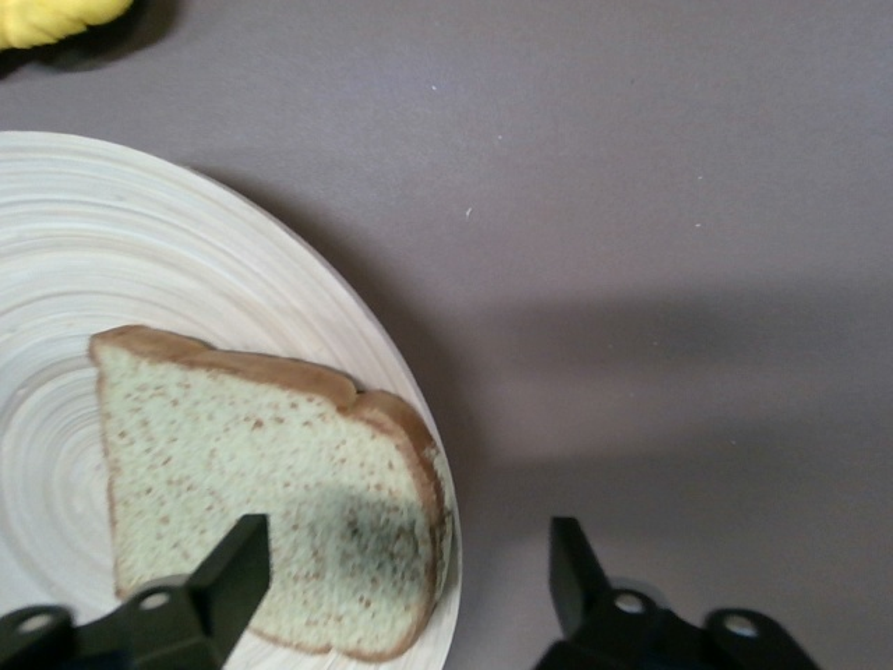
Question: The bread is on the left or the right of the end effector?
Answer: Left

